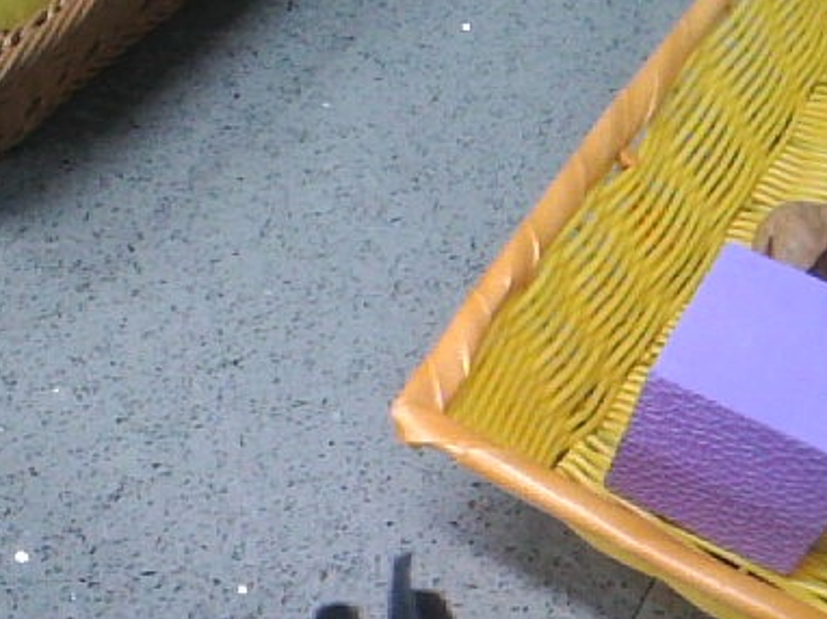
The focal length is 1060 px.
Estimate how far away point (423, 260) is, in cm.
42.0
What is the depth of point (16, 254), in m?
0.43
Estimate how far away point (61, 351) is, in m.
0.40
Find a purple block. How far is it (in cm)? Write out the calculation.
Pixel: (763, 416)
Endpoints: (710, 540), (818, 280)
Size in the image = √((818 − 710)² + (540 − 280)²) = 282 px
Actual size ≈ 8.2 cm
Distance from the camera = focal length × actual size / size in the image = 1060 × 8.2 / 282 = 30.8 cm
